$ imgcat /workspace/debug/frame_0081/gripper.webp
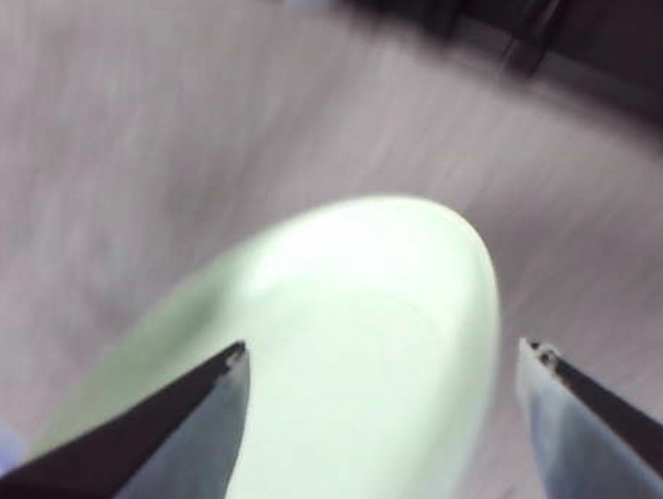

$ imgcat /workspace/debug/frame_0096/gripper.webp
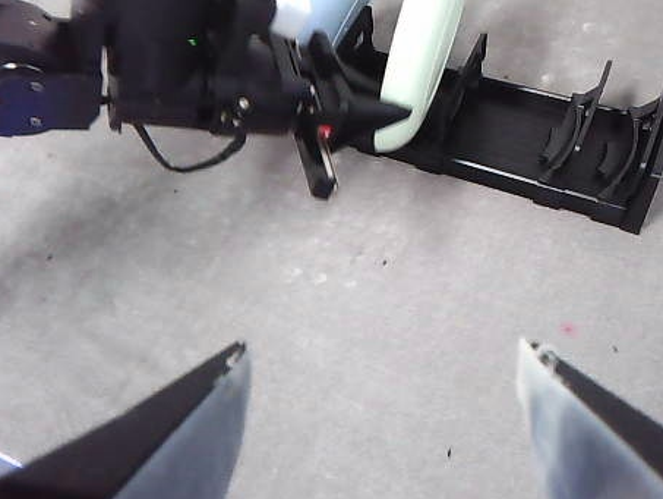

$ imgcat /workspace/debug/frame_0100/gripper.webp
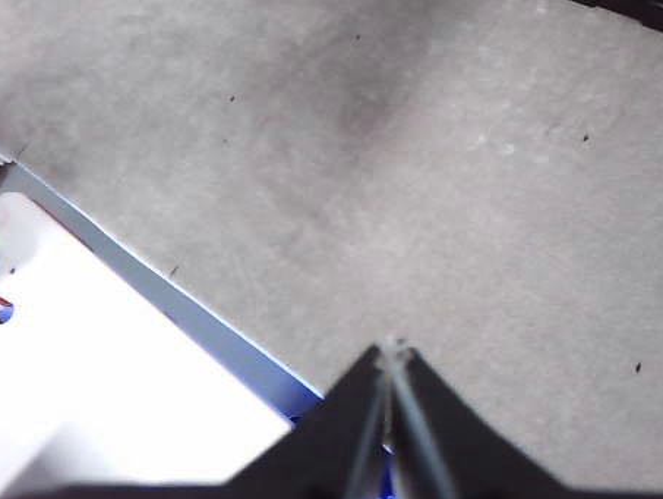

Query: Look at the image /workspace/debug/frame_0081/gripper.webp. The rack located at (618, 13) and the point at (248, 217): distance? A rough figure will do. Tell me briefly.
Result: roughly 28 centimeters
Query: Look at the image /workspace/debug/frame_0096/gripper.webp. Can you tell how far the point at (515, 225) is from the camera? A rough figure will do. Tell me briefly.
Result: 55 centimeters, roughly.
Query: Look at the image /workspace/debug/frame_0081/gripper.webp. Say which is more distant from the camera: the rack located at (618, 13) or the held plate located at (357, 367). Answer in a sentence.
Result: The rack is more distant.
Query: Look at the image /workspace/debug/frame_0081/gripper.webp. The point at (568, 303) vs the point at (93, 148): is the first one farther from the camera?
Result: no
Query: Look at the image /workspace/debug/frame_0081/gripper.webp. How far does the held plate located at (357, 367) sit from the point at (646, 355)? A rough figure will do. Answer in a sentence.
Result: The distance is about 20 centimeters.
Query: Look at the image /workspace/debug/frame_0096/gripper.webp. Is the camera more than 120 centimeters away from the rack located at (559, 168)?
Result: no
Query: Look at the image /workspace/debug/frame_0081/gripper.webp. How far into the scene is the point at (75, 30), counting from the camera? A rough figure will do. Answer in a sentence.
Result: That's 52 centimeters.
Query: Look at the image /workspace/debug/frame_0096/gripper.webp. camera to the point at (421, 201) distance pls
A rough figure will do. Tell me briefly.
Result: Estimated at 58 centimeters.
